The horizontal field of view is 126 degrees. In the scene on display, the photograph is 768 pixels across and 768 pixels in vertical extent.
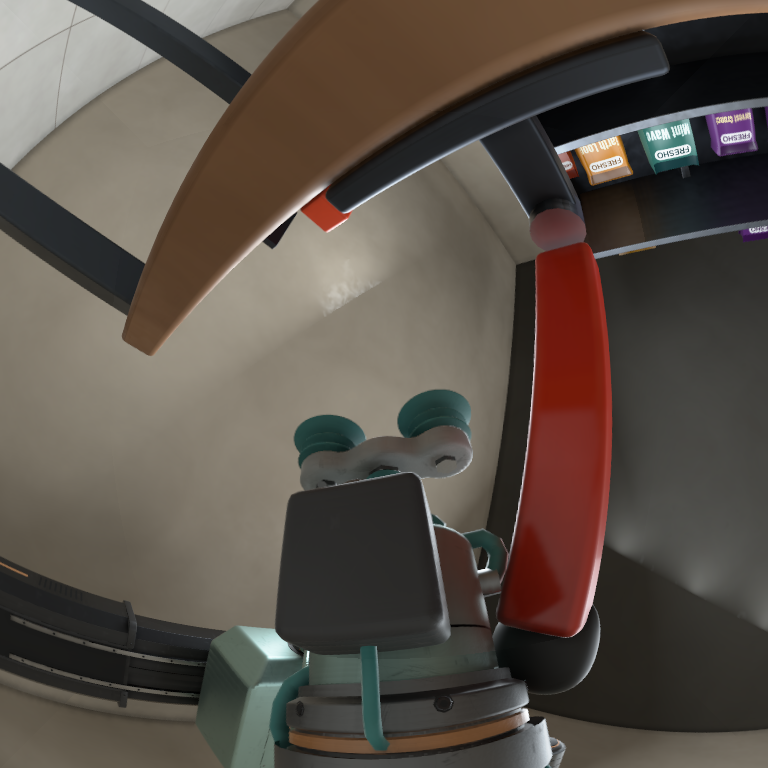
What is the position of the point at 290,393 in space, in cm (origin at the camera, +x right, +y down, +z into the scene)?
(-33.3, 3.4, 121.5)

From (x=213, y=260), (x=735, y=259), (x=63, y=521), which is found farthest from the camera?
(x=735, y=259)

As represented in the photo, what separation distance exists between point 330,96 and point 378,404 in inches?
57.61

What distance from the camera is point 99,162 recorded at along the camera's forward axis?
27.84 inches

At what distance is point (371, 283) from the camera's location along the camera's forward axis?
1.58 meters

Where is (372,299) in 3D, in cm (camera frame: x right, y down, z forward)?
(-5.3, -38.7, 157.1)

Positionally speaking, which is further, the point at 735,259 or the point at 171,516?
the point at 735,259

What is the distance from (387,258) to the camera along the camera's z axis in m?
1.68

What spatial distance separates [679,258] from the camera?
187.3 centimetres

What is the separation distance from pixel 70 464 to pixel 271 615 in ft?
2.75

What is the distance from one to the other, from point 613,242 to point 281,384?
170.0 cm

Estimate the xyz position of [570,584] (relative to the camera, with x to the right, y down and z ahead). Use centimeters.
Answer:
(4.8, 5.2, 7.1)

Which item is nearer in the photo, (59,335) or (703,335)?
(59,335)

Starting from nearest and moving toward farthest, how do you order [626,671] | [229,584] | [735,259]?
[229,584] < [626,671] < [735,259]

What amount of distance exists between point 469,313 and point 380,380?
0.99 m

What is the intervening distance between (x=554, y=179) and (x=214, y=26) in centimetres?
200.7

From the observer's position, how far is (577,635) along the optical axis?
0.223 feet

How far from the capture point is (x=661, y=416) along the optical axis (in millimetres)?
1638

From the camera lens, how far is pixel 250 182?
0.363ft

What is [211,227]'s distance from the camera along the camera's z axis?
138 millimetres

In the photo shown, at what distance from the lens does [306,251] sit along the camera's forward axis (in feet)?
4.34

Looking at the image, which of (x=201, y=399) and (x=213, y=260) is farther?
(x=201, y=399)

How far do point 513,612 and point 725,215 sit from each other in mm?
2041
